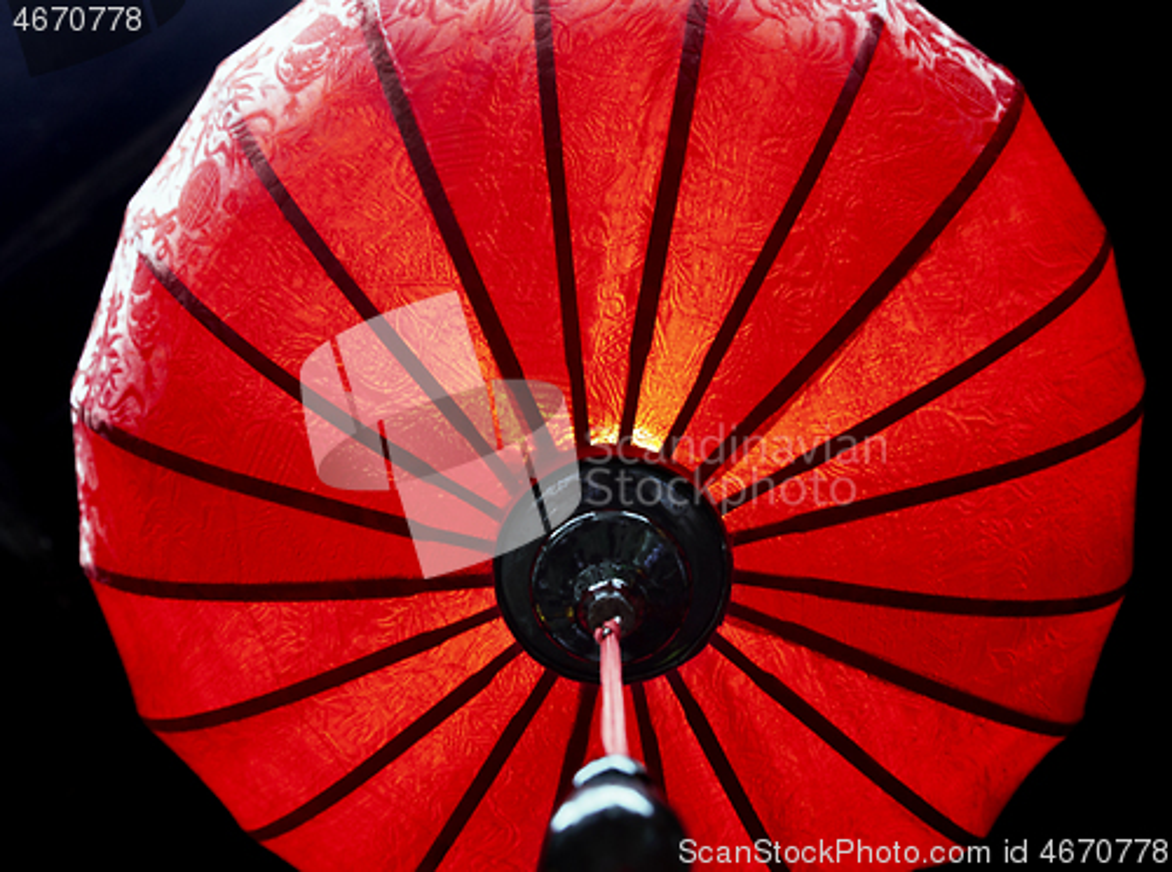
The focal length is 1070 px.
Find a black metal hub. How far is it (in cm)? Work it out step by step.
Pixel: (617, 570)
Edges: (502, 612), (723, 530)
Span in the image = √((723 - 502)² + (612 - 530)²) = 236 px
True span ≈ 7.8 cm
Distance from the camera = focal length · true span / span in the image = 1070 · 7.8 / 236 = 35.4 cm
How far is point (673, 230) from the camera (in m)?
0.319
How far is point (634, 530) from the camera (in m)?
0.353
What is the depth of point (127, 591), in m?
0.364
